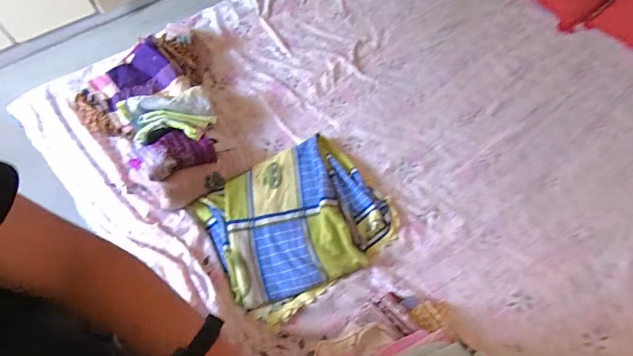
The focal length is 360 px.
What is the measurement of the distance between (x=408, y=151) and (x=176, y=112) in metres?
0.661

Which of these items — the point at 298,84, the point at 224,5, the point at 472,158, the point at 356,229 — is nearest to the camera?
the point at 356,229

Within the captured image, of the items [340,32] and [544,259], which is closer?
[544,259]

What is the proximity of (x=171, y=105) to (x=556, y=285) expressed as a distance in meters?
1.083

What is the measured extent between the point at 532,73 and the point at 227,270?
3.852ft

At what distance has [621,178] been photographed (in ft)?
3.496

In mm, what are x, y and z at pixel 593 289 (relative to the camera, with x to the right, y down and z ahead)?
(683, 274, 895)

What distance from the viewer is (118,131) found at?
3.328ft

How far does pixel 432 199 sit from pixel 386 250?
0.209 meters

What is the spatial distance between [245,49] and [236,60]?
0.181ft

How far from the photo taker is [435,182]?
40.79 inches

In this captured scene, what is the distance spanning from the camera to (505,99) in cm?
119.9

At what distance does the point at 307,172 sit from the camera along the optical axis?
98.4 cm

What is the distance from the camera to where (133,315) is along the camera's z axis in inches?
14.67

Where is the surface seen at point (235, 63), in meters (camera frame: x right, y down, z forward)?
(-0.272, -0.386, 1.224)

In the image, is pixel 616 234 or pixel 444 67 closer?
pixel 616 234

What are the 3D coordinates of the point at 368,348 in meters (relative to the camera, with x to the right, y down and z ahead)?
(0.102, 0.335, 0.711)

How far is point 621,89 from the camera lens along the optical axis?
119.9cm

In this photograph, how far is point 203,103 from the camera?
999 mm

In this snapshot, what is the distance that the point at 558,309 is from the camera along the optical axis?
0.872 meters

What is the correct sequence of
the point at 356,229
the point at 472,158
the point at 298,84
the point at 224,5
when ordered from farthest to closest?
the point at 224,5, the point at 298,84, the point at 472,158, the point at 356,229

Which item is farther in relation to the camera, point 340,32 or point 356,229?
point 340,32

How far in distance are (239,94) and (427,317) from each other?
0.832 meters
